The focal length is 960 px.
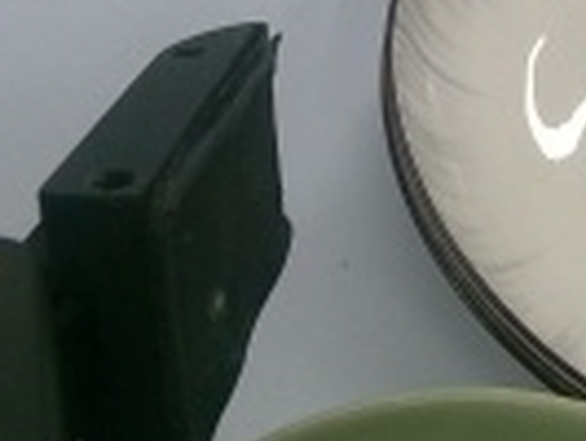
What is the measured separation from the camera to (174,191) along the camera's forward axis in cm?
7.8

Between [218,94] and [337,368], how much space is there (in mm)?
133

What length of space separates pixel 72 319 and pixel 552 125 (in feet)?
0.568

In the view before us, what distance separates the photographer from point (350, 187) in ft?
0.777

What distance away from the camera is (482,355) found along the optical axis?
217 mm

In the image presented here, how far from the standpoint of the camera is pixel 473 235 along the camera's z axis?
209 mm

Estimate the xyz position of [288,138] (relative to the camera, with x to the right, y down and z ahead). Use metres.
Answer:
(0.000, -0.021, 0.244)

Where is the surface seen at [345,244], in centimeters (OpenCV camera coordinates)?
(1.3, 0.5, 23.0)

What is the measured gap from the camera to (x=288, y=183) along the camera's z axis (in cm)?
23.8

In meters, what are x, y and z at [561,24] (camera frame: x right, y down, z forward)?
(0.071, -0.052, 0.243)

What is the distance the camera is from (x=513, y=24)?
24.0cm

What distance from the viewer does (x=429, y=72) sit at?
22.3 centimetres

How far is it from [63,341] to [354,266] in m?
0.153

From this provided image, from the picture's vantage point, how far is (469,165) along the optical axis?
219 mm

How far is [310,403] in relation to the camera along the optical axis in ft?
0.699

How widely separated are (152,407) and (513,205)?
149 millimetres
